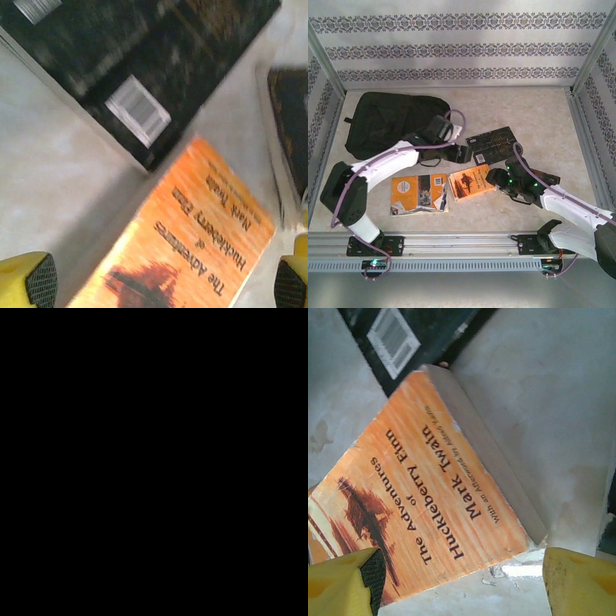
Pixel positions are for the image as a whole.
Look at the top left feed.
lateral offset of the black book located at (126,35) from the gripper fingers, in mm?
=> Left 27 mm
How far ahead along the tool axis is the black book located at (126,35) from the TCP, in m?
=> 0.166 m
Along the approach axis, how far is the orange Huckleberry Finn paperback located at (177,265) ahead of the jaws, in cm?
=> 9.1 cm
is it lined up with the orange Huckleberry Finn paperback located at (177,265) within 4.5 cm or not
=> No
